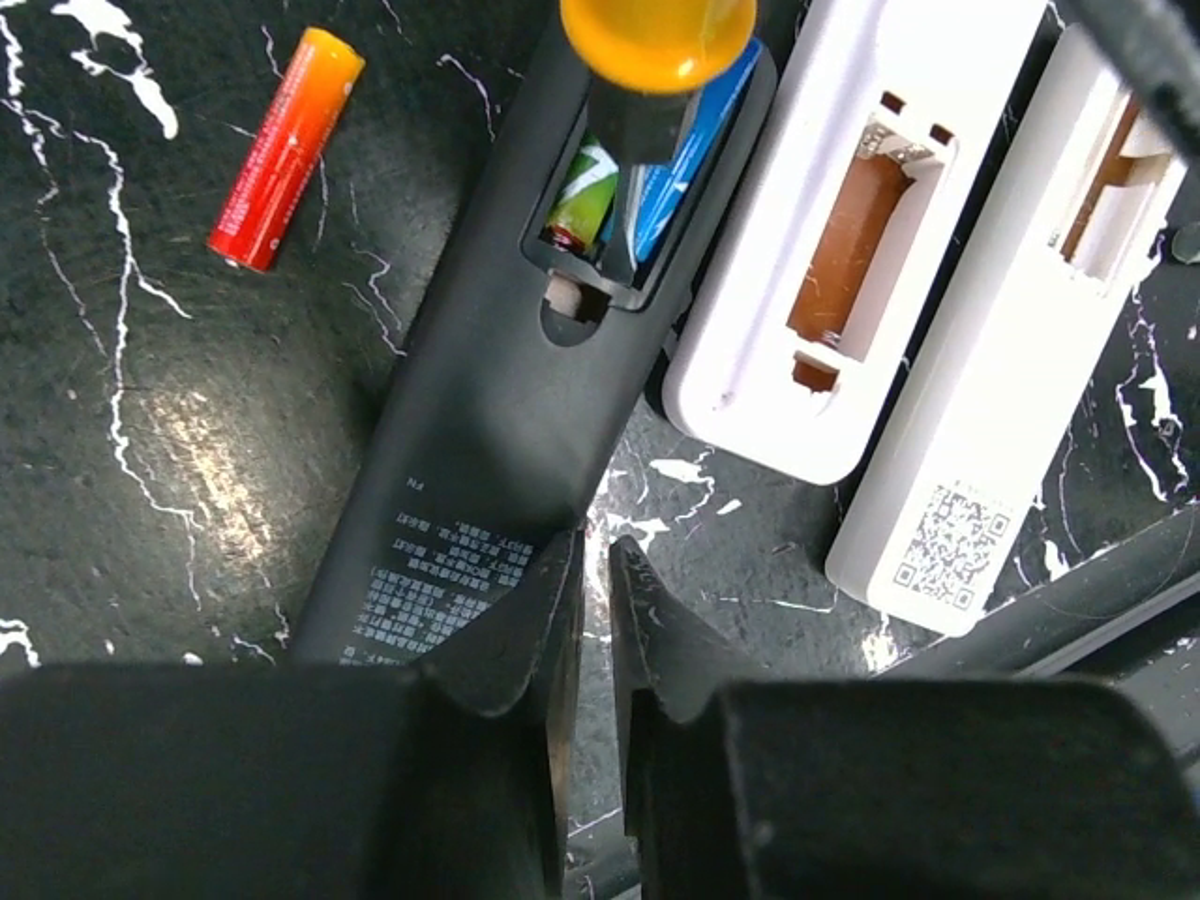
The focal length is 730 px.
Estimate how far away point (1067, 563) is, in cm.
21.2
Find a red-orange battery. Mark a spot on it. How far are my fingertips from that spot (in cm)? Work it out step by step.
Where the fingertips would meet: at (593, 551), depth: about 14.9 cm
Red-orange battery: at (323, 70), depth: about 12.6 cm
Ahead = object depth - fingertip depth = 12.6 - 14.9 = -2.3 cm
Right of the fingertips: about -4.7 cm
Down from the fingertips: about -8.7 cm
Total distance = sqrt(ahead^2 + right^2 + down^2) = sqrt((-2.3)^2 + (-4.7)^2 + (-8.7)^2) = 10.2 cm
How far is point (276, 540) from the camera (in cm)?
14.7
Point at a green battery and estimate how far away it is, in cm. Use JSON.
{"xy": [589, 188], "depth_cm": 13.4}
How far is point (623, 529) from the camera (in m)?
0.169
